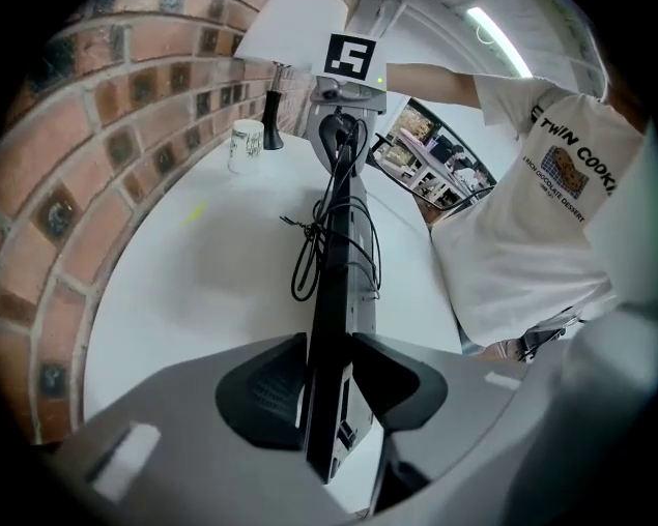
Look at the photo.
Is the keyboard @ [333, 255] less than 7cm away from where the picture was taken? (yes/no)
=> no
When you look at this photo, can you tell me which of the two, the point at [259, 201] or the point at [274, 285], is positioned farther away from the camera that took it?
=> point at [259, 201]
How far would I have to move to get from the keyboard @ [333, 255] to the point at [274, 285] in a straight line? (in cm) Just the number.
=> 10.2
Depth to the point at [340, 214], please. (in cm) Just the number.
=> 13.9
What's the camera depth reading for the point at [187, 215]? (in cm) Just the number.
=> 17.7
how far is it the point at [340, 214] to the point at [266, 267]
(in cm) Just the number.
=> 11.7
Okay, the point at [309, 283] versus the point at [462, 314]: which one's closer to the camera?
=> point at [309, 283]
